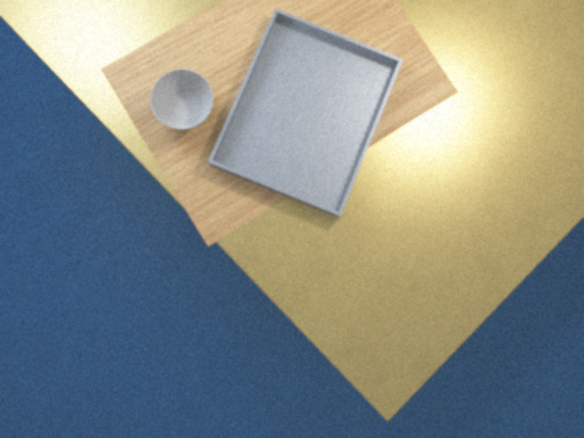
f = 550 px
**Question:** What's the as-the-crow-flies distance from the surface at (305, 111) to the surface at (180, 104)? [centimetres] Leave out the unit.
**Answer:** 23

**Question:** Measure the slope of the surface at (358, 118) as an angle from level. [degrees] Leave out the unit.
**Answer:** 0

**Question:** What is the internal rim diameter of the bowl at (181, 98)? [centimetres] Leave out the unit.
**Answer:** 11

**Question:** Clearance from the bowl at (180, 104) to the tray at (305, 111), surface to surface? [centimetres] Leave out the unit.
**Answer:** 3

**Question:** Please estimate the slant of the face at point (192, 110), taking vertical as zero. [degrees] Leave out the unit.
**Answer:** 90

